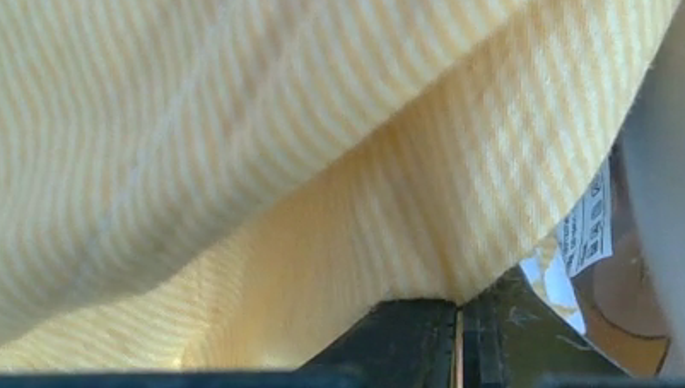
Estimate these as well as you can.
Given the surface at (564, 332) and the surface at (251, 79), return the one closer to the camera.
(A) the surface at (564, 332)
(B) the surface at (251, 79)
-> A
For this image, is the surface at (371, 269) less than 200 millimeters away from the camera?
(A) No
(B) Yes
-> B
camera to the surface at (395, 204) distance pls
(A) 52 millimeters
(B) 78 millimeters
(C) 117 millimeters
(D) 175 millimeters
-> C
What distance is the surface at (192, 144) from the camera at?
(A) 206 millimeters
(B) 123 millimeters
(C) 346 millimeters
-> B
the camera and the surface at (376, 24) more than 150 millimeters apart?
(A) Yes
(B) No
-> B
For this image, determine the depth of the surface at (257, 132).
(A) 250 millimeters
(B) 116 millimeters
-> B
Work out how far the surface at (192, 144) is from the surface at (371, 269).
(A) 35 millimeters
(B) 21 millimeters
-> A
